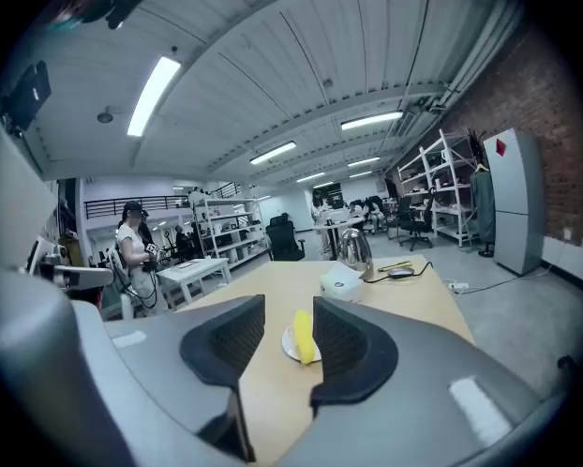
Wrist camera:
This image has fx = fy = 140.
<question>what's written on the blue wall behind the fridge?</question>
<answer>the wall by the fridge is actually reddish-brown brick, not blue.</answer>
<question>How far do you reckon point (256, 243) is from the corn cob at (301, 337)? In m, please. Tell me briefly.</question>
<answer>Looks like 4.39m.</answer>
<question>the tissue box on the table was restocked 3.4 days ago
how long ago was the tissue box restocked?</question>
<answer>3.4 days ago</answer>
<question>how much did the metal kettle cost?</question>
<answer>can't tell from the photo</answer>
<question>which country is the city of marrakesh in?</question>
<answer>morocco</answer>
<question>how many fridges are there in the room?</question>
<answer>there's one fridge, over on the right.</answer>
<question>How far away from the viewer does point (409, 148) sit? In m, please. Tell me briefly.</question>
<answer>3.24m, roughly.</answer>
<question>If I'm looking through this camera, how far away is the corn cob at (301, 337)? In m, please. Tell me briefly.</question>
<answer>Somewhere near 0.29m.</answer>
